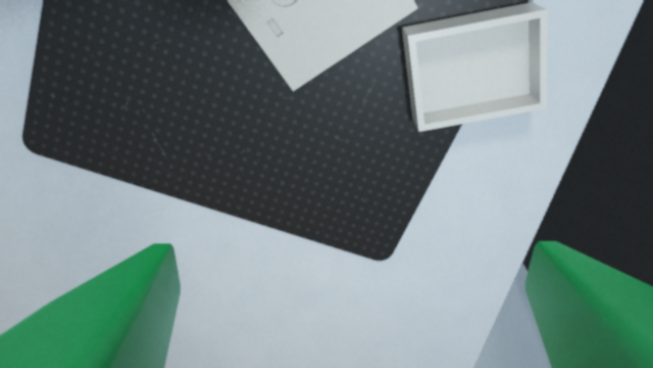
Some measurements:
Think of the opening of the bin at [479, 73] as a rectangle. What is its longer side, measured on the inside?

10 cm

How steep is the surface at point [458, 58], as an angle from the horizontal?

0 deg

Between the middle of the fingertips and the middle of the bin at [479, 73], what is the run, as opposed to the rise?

13 cm

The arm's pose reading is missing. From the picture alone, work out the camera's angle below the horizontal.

62 deg

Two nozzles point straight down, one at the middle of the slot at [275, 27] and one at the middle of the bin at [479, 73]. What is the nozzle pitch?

17 cm

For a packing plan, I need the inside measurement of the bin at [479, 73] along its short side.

7 cm

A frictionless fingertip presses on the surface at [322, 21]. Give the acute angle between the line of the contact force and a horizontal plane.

90 deg

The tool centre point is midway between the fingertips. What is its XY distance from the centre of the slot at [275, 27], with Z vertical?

4 cm

